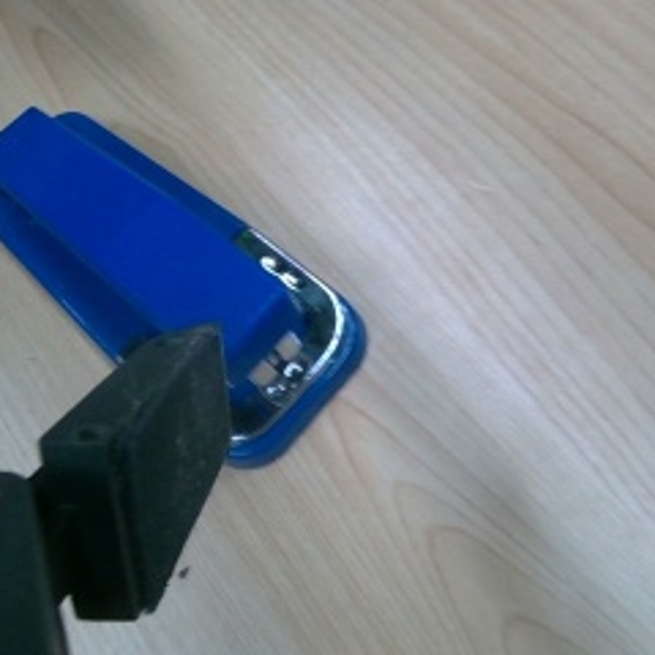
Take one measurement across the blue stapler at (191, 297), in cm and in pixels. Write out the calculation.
True size ≈ 12.0 cm
Opposite edges: (3, 131), (317, 407)
Apparent size = √((317 − 3)² + (407 − 131)²) = 418 px
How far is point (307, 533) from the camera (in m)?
0.161
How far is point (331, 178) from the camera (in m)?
0.200
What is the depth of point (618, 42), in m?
0.216
